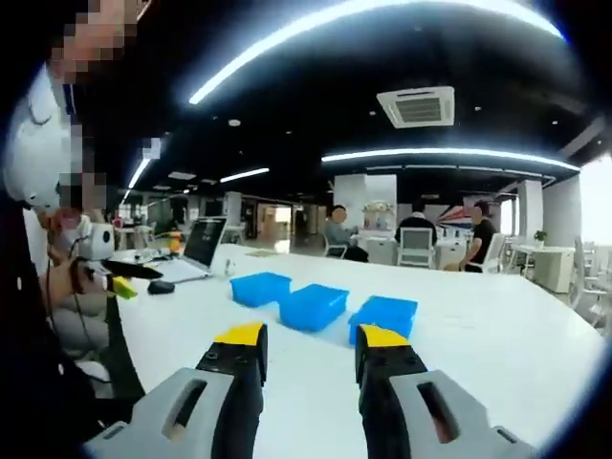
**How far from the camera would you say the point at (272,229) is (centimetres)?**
Looks like 478.5 cm.

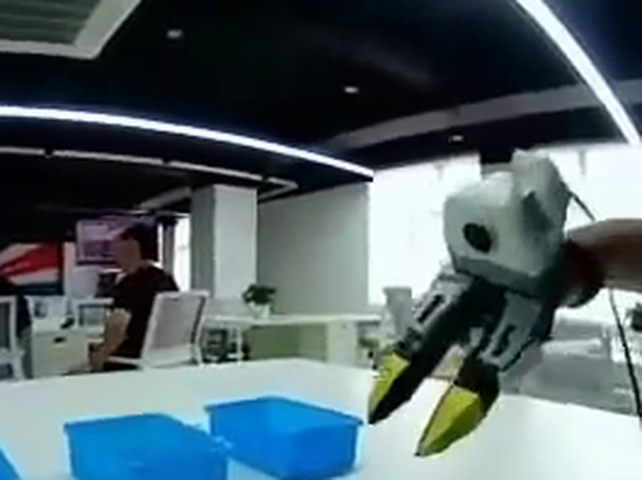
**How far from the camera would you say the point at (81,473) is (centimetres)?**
Looks like 43.0 cm.

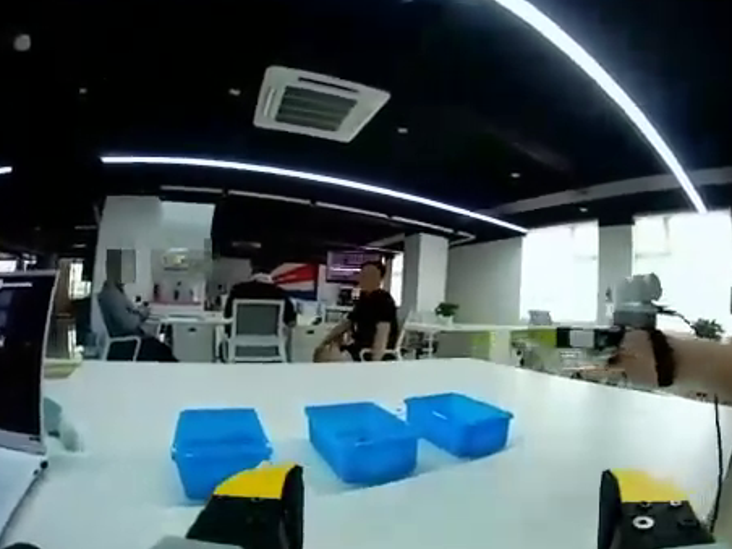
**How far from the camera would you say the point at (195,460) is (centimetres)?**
Looks like 29.6 cm.

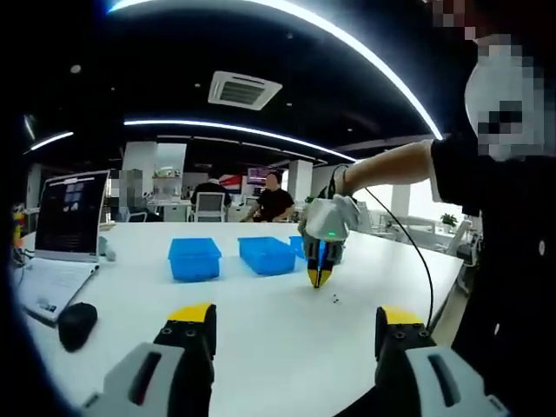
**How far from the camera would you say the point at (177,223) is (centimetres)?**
Looks like 95.1 cm.

